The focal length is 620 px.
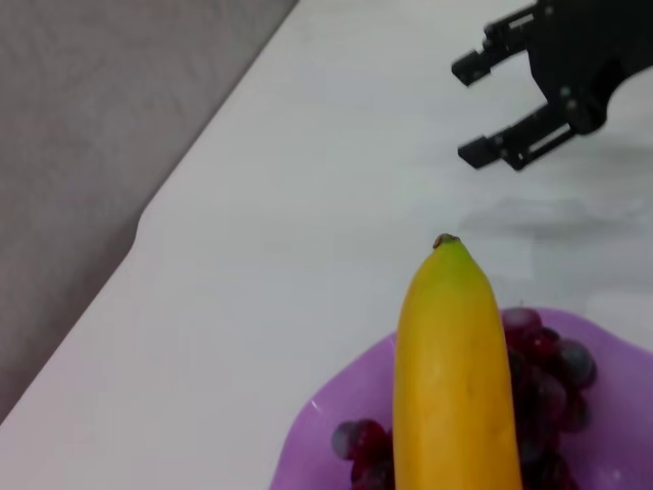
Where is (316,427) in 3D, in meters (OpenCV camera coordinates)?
(-0.001, 0.092, 0.321)

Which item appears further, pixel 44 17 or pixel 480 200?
pixel 44 17

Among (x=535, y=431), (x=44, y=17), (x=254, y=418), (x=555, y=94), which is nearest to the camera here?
(x=535, y=431)

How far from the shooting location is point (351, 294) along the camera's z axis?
445mm

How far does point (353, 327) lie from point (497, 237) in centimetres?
11.5

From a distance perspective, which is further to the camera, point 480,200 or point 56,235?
point 56,235

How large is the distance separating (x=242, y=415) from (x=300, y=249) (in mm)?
141

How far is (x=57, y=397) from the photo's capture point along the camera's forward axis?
1.684 feet

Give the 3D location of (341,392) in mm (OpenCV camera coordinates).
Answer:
(11, 75, 324)

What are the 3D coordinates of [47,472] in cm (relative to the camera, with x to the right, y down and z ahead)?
(-20.2, 16.7, 46.7)

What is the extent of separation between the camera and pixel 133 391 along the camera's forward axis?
1.576 ft

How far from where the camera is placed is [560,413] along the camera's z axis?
241 mm

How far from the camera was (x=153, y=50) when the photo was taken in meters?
0.614

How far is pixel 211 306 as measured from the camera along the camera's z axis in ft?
1.644

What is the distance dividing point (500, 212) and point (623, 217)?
7.7 cm

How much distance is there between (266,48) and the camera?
739 mm

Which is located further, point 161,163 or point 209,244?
point 161,163

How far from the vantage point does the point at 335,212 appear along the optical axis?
50.8 centimetres

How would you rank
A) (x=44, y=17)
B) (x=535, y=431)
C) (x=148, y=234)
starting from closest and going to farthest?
(x=535, y=431) → (x=44, y=17) → (x=148, y=234)

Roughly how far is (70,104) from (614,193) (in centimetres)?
44.6

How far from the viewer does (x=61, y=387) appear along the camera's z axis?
520 mm

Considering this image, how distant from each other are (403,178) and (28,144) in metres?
0.316

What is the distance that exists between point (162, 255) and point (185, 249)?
0.98 inches
